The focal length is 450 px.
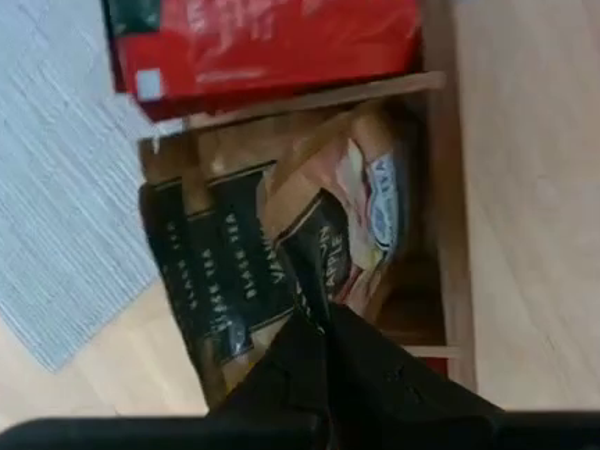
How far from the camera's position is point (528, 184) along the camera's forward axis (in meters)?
0.15

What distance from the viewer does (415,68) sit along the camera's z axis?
0.360 ft

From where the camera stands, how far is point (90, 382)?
248mm

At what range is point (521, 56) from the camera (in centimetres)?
14.3

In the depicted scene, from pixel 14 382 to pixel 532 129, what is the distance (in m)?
0.31

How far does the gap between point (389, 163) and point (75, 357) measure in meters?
0.22

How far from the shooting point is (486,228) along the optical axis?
16.1 cm

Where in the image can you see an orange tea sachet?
(343, 210)

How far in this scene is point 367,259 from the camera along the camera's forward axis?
11.9 cm

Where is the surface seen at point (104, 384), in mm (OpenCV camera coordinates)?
(-110, 90, 244)

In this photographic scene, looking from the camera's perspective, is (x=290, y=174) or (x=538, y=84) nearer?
(x=290, y=174)

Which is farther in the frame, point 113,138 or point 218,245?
point 113,138

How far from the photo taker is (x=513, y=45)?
14.2cm

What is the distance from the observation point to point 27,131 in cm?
20.8

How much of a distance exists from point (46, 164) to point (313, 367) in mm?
193

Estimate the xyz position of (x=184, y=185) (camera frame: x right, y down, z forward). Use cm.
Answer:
(-2.7, -0.9, 10.2)

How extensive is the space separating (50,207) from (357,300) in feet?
0.57

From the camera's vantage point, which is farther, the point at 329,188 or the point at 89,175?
the point at 89,175
